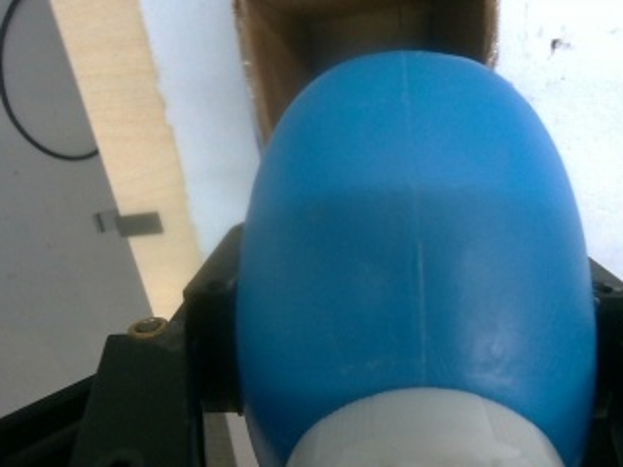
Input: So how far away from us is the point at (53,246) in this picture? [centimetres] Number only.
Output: 127.7
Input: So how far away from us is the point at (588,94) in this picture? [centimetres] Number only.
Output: 29.7
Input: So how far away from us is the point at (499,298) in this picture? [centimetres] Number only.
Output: 6.1
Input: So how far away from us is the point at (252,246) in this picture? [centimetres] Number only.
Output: 7.6
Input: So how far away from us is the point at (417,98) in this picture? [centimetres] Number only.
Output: 7.4
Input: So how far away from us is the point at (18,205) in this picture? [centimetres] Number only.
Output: 124.7
